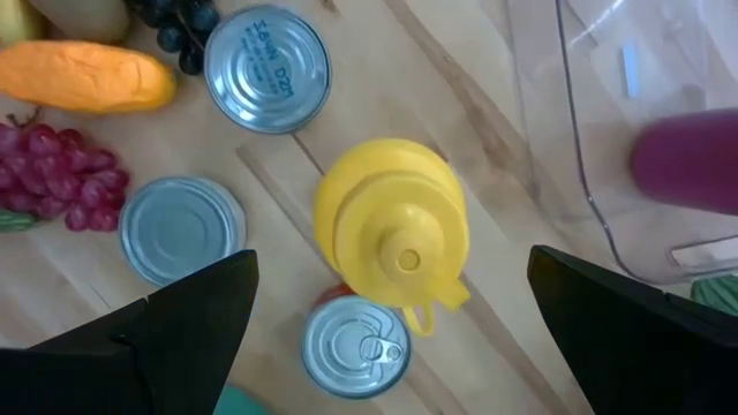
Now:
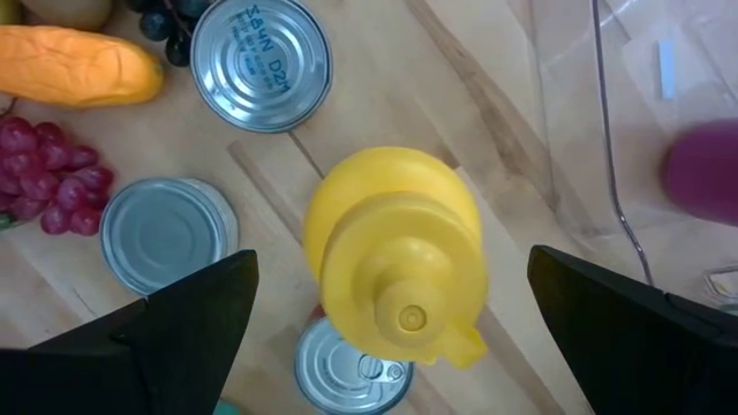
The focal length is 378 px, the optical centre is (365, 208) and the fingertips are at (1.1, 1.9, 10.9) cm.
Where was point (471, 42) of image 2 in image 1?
[455, 48]
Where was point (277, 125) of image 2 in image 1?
[282, 126]
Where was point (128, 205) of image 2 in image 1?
[145, 203]
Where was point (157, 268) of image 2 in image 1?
[173, 261]
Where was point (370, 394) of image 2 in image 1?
[372, 375]
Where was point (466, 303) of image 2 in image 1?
[452, 256]
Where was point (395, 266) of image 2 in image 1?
[393, 225]
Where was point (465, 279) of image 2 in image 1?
[450, 237]
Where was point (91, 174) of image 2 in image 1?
[110, 176]
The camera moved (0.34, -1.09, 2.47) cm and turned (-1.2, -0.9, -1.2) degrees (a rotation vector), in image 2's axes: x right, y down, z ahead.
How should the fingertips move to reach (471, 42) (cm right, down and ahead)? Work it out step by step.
Match in image 1: (455, 48)
Lens distortion: small
With the camera's turn undone = (455, 48) rotated by (1.2, 0.9, 1.2) degrees = (466, 40)
Shift in x = 466 - 471 = -5 px, too small to triangulate
Depth ~ 26.1 cm
Right of the camera = (x - centre x) * depth / focal length = (471 - 365) * 26.1 / 378 = 7.3 cm
Down from the camera = (y - centre y) * depth / focal length = (42 - 208) * 26.1 / 378 = -11.5 cm
From the fingertips = (right, down, depth) - fingertips = (7.3, -11.5, 26.1) - (1.1, 1.9, 10.9) = (6.2, -13.4, 15.2) cm
Between the fingers? no
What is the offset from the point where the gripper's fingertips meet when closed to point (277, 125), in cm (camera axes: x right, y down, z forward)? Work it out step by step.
Match in image 1: (282, 126)
Lens distortion: small
With the camera's turn undone = (282, 126) rotated by (1.2, 0.9, 1.2) degrees = (290, 116)
Shift in x = 290 - 277 = 13 px
Pixels from centre = 290 - 365 = -75 px
Depth = (focal length * move right - pixels from centre * move ahead) / shift = (378 * 0.34 - (-75) * 2.47) / 13 = (128.52 - (-185.25)) / 13 = 313.77 / 13 = 24.1 cm
Right of the camera = (x - centre x) * depth / focal length = (277 - 365) * 24.1 / 378 = -5.6 cm
Down from the camera = (y - centre y) * depth / focal length = (125 - 208) * 24.1 / 378 = -5.3 cm
From the fingertips = (right, down, depth) - fingertips = (-5.6, -5.3, 24.1) - (1.1, 1.9, 10.9) = (-6.7, -7.2, 13.2) cm
Between the fingers? no
